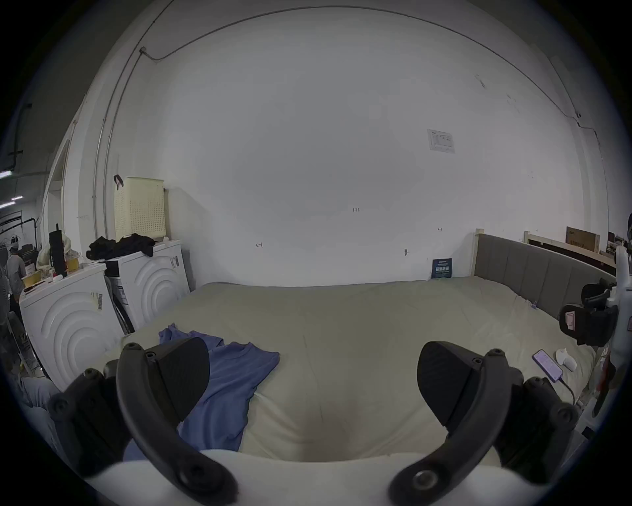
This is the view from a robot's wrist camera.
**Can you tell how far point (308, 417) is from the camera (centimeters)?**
32 cm

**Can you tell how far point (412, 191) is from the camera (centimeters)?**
107 cm

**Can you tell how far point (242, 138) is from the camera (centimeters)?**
106 cm

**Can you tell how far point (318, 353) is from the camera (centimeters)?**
55 cm

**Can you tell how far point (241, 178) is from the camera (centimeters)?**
112 cm

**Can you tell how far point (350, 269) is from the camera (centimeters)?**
119 cm

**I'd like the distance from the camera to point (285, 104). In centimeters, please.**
99 cm

